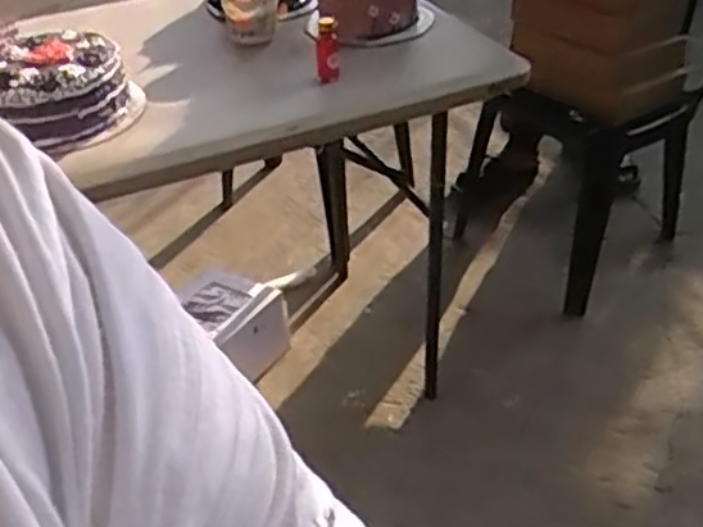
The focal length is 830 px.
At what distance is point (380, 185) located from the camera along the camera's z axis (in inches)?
81.47

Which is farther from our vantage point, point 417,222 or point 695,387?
point 417,222

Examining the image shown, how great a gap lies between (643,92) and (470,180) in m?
0.47

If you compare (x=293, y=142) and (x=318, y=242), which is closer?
(x=293, y=142)

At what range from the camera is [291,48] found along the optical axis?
1.25 meters

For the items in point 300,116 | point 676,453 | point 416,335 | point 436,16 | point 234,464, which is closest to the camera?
point 234,464

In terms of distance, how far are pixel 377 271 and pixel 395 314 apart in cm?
11.3

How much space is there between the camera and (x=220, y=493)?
0.23 metres

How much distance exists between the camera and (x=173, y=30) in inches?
51.23

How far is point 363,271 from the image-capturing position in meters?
1.91

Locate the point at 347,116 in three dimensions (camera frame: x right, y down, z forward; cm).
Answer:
(-0.6, -19.4, 108.6)

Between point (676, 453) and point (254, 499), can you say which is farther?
point (676, 453)

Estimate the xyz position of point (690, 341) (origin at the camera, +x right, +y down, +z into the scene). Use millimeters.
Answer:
(682, 157, 1738)

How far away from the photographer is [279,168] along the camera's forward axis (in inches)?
83.69

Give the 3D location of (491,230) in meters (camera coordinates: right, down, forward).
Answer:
(0.331, -0.080, 1.997)

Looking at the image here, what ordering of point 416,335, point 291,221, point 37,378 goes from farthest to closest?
point 291,221, point 416,335, point 37,378

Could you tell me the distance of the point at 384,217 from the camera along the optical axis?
2.04 meters

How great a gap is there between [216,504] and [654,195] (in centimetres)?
203.2

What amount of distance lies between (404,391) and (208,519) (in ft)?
4.62

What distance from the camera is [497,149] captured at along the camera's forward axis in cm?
233.5

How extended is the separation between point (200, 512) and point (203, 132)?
988 mm

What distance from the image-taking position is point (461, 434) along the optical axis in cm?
155.3

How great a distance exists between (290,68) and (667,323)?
1.02 meters
